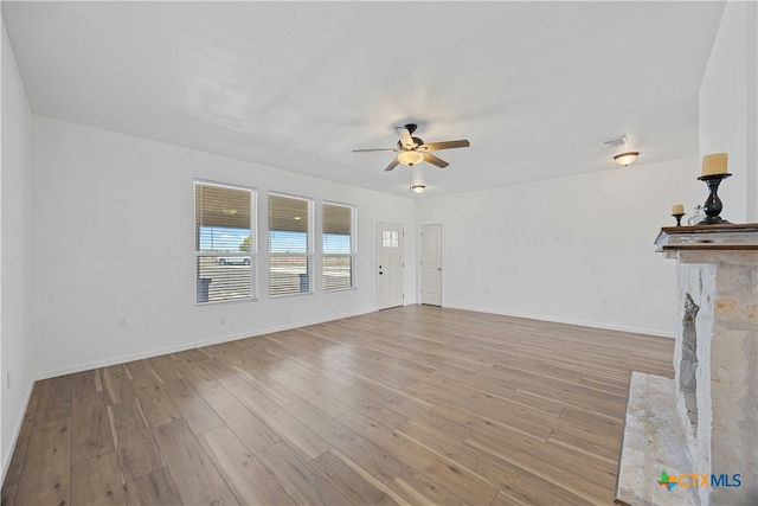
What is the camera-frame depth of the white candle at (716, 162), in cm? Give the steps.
Edges: (701, 164), (728, 164)
Real size across the line of sight ≈ 13.2 cm
Apparent size = 728 − 701 = 27 px
Focal length ≈ 310 px
Depth = focal length × real size ÷ apparent size = 310 × 13.2 ÷ 27 = 151.6 cm
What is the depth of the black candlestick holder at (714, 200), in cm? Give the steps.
Edges: (714, 174), (714, 224)
Real size across the line of sight ≈ 25.9 cm
Apparent size = 224 − 174 = 50 px
Depth = focal length × real size ÷ apparent size = 310 × 25.9 ÷ 50 = 160.6 cm
